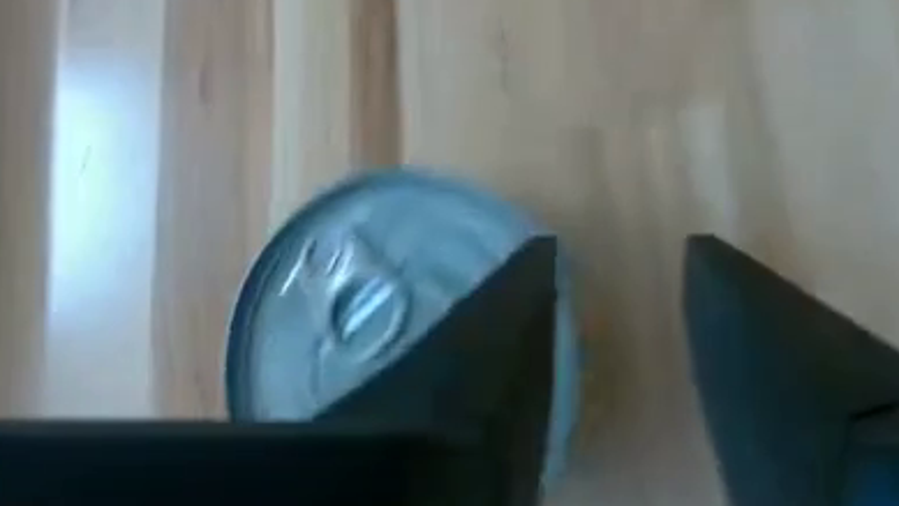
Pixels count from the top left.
Please report the distance between the fingertips and the blue albacore tuna tin @ (400,239). I need it in millimeters. Answer in JSON. Answer: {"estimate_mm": 74}
